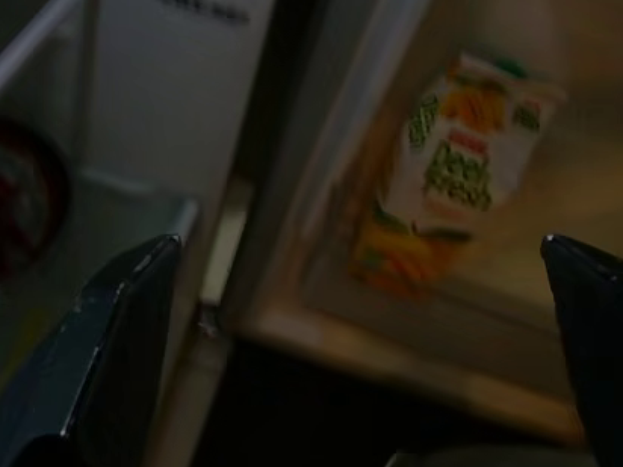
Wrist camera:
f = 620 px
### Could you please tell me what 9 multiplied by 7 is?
Nine multiplied by seven is 63.

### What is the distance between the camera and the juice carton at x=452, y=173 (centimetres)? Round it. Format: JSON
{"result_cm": 44}

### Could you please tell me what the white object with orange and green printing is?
A juice carton

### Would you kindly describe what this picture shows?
A dim, tilted view, seemingly into an open refrigerator, shows a white, orange and green carton on a shelf between two dark gripper fingers, with a pale door or panel on the left.

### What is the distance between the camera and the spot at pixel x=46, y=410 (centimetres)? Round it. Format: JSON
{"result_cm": 7}

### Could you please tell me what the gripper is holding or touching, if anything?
Nothing, as far as can be seen

